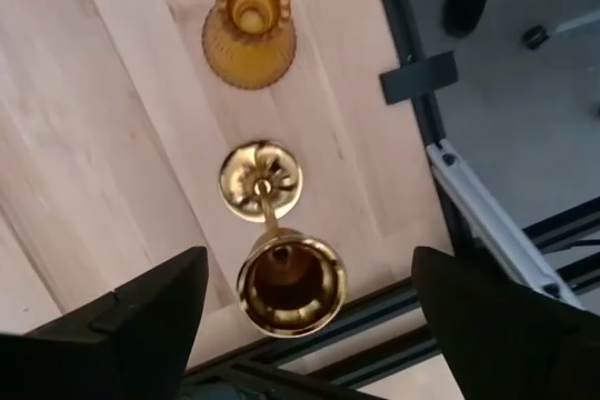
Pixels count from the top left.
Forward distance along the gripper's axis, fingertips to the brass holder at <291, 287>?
0.6 cm forward.
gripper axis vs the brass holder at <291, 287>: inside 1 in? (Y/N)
Y
